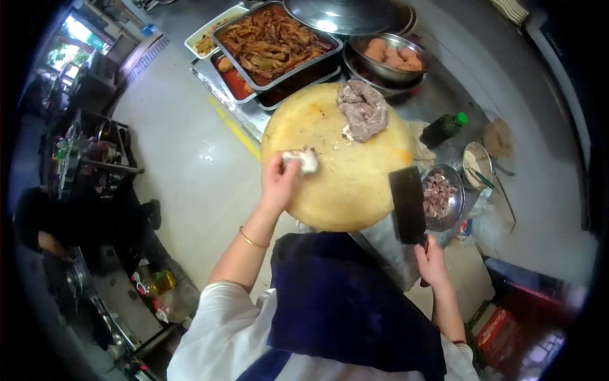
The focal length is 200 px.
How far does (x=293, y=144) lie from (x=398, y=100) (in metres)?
0.368

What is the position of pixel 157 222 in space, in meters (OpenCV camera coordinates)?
(-1.253, 0.263, 1.300)

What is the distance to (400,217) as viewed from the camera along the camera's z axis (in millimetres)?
461

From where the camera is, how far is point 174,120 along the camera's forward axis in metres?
1.181

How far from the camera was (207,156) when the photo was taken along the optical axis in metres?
1.335

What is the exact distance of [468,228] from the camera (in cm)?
78.0

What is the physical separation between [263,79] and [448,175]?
62.6 centimetres

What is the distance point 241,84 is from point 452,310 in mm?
795

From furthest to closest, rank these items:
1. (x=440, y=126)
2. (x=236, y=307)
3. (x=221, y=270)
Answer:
1. (x=440, y=126)
2. (x=221, y=270)
3. (x=236, y=307)

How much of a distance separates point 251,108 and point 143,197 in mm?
1517

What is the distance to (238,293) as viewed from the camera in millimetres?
287

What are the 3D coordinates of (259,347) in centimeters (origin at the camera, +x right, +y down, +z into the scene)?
(-4.8, 16.7, 15.6)

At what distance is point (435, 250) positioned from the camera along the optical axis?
0.355 meters

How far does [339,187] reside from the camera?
50.0 cm

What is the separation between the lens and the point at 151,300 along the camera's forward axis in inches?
40.56

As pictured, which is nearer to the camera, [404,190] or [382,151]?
[404,190]

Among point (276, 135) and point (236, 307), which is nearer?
point (236, 307)

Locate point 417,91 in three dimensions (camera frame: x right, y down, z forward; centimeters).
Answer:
(38.0, -33.7, 52.2)

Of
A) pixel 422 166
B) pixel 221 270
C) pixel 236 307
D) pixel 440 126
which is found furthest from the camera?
pixel 422 166

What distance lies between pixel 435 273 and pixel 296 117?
517mm

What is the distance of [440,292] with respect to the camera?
0.297 metres

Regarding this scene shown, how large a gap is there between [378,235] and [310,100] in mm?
427

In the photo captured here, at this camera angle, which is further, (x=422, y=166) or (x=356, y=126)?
(x=422, y=166)
